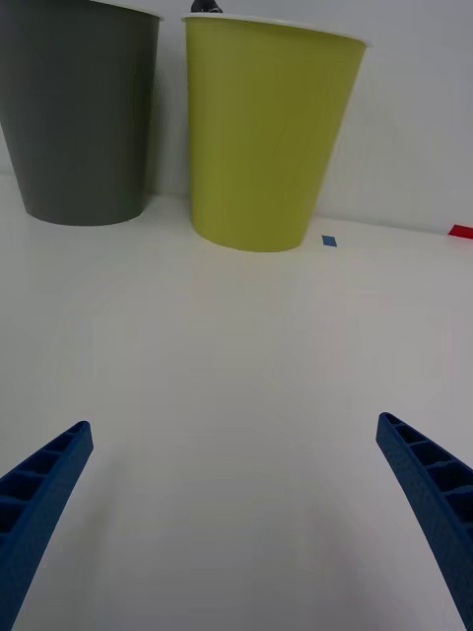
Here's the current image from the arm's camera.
**Question:** Tell me: the spot at (x=206, y=218) or the gray bin at pixel (x=83, y=108), which is nearer the camera? If it isn't there, say "can't see it".
**Answer:** The gray bin at pixel (x=83, y=108) is nearer.

**Question:** please estimate depth for the spot at (x=243, y=49)
I need it in centimeters.
**Answer:** About 35.4 cm.

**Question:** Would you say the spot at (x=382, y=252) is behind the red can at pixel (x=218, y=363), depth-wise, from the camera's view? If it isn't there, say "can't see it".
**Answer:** can't see it

